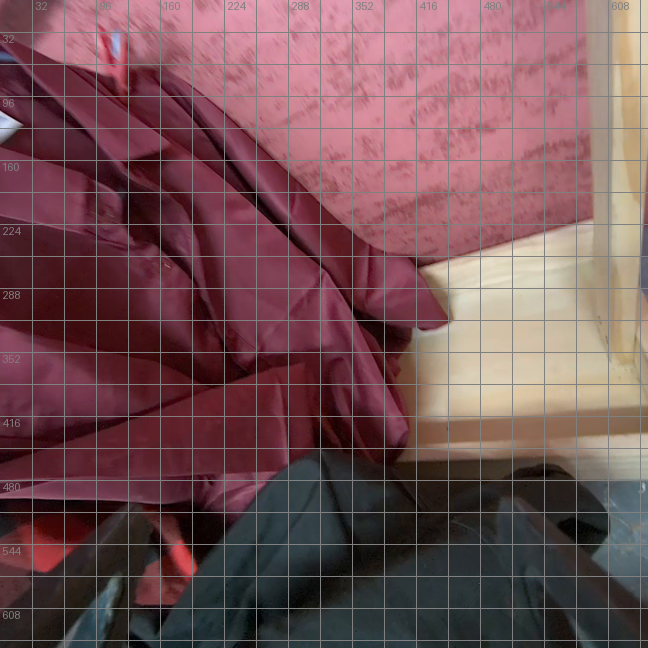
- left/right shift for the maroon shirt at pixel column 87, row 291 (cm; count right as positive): -17.9
